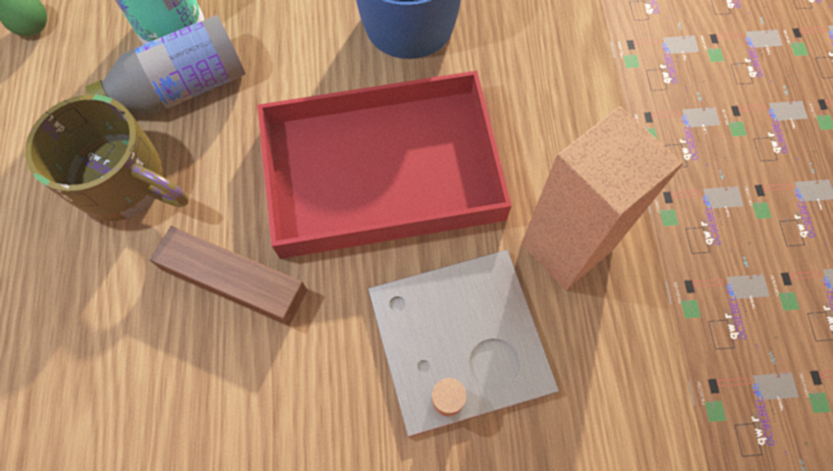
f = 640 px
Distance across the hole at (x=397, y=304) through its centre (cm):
1.3 cm
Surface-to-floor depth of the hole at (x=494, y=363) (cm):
0.4 cm
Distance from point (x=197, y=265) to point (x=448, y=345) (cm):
20.4 cm
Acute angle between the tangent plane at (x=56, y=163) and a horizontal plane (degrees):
88°
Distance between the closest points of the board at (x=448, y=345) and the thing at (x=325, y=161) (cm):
2.8 cm
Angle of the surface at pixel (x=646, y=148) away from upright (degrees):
90°
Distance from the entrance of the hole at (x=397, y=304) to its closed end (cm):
0.4 cm
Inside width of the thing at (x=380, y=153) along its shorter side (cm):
12.3 cm
